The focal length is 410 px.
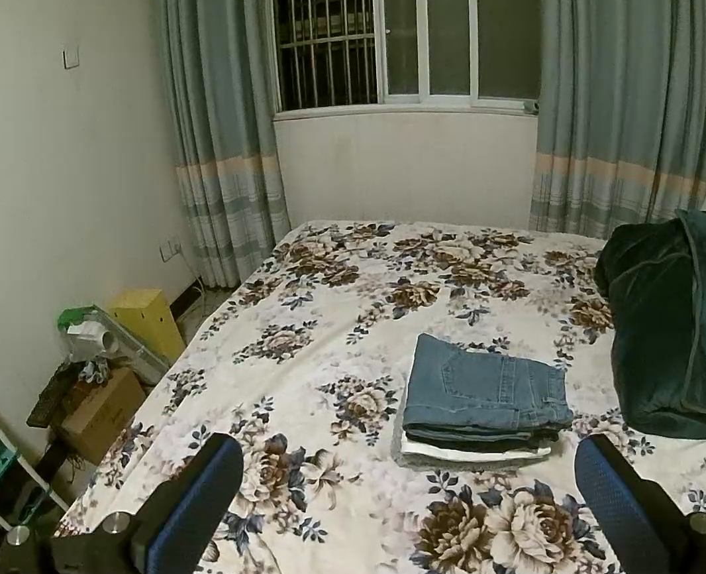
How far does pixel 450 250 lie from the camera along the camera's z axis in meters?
1.518

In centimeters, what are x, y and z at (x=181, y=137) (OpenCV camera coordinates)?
(-96.6, -82.9, 200.7)

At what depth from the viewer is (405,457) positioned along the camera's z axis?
0.785 metres

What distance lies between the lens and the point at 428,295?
1.290 metres

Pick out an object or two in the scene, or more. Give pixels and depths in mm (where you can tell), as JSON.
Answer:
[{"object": "floral bed", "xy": [337, 331], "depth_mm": 1180}, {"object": "yellow box", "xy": [148, 321], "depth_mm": 1733}, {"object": "cardboard box", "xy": [102, 414], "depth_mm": 1356}, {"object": "barred window", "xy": [397, 13]}]

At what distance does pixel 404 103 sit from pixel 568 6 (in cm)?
94.2

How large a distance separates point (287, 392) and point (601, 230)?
62.42 inches

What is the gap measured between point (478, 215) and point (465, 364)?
4.283 ft

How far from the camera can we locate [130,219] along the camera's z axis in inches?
74.86

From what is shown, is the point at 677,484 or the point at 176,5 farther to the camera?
the point at 176,5

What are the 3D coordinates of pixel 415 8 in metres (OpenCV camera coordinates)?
(0.252, -1.366, 1.623)

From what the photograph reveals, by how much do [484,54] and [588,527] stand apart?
6.207 ft

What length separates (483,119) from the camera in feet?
5.550

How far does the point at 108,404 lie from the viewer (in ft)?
4.566

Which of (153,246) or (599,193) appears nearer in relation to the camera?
(599,193)

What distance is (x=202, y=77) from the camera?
1821 mm

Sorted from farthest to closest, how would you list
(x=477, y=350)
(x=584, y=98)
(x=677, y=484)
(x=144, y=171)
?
(x=144, y=171)
(x=584, y=98)
(x=477, y=350)
(x=677, y=484)

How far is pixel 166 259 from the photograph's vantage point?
219.9 centimetres
